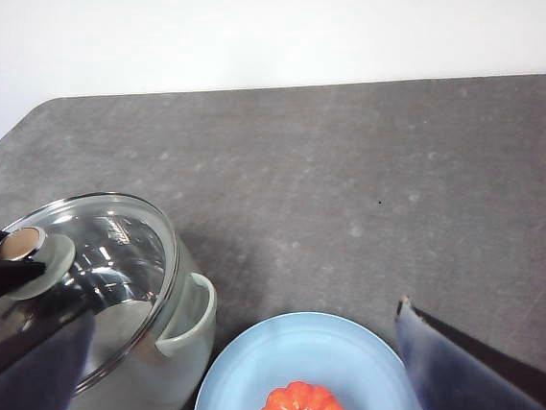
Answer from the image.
- how much left or right till im lined up with the plate at pixel column 354, row 356
In mm, please.
= 104 to the right
- How far ahead of the fingertips, along the approach axis, is the plate at pixel column 354, row 356 (mm)? Leave out the unit.
= 228
- To aim straight at the plate at pixel column 354, row 356, how far up or down in the tool frame should the gripper travel (mm)?
= 192 down
